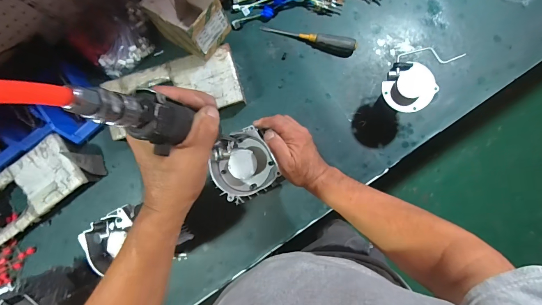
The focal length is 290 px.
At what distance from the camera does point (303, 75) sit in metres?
0.694

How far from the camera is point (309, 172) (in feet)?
1.516

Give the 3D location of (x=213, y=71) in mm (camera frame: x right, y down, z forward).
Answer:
(-131, -183, 658)

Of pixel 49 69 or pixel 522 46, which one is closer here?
pixel 522 46

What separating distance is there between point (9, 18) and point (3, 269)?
0.625 metres

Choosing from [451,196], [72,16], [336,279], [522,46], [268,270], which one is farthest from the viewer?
[451,196]

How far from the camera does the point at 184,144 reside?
0.274m

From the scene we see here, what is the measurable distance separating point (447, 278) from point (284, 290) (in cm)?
17.9

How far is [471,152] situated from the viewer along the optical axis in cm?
132.3

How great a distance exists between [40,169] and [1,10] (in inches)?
13.87

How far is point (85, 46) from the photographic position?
2.355 feet

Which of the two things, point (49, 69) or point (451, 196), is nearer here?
point (49, 69)

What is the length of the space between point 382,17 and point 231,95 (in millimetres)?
401

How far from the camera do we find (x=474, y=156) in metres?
1.315

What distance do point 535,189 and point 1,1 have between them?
6.569 ft

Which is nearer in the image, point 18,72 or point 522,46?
point 522,46

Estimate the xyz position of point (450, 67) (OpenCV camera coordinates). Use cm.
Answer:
(41.0, -19.4, 66.1)

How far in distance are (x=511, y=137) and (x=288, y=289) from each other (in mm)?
1524

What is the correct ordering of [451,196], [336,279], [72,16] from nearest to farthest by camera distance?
1. [336,279]
2. [72,16]
3. [451,196]

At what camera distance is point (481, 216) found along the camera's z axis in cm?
124.1

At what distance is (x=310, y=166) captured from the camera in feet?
1.528

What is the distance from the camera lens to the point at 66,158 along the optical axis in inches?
26.92

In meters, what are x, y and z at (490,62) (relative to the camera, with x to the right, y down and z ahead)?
(0.492, -0.201, 0.648)
